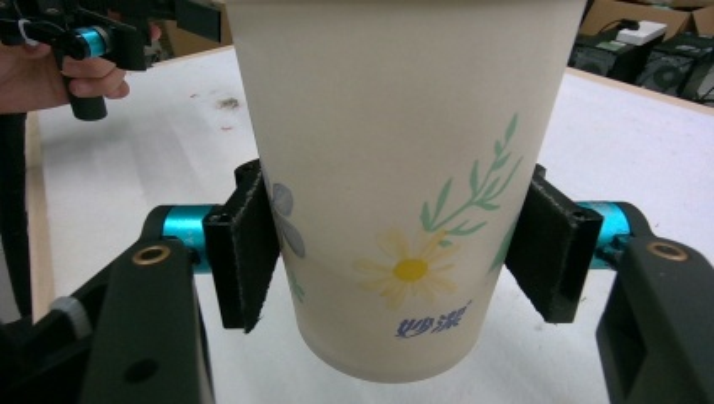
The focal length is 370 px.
range to the point at column 76, row 128 (centimeters): 35.4
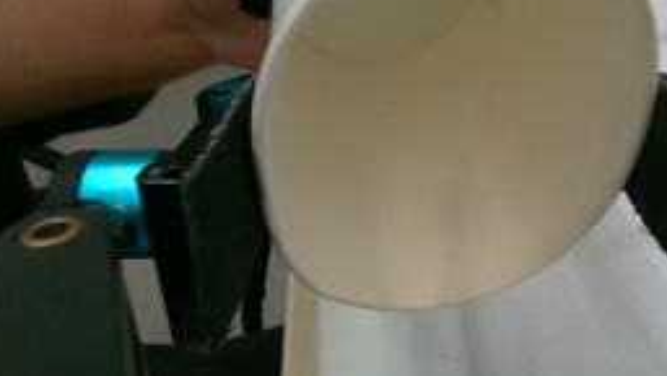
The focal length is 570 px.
range to the point at column 439, row 250 (centimeters): 10.7
